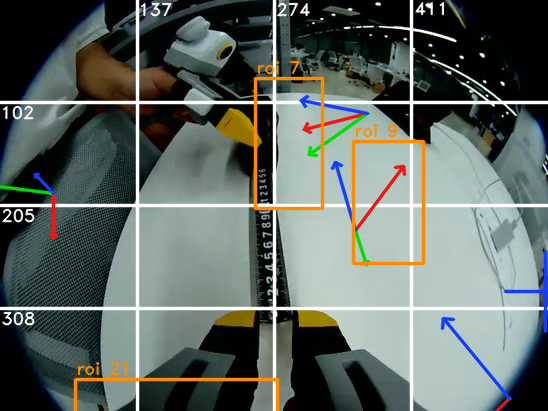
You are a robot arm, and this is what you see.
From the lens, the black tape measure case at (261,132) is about 20 cm away.
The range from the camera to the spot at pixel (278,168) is 23 cm.
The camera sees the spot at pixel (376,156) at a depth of 25 cm.
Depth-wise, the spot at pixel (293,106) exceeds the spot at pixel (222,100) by 20 cm.
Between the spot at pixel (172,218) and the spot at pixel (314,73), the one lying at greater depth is the spot at pixel (314,73).
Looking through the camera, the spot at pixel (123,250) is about 17 cm away.
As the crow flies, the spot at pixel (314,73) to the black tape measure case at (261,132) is 454 cm.
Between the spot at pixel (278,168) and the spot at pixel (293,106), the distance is 24 cm.
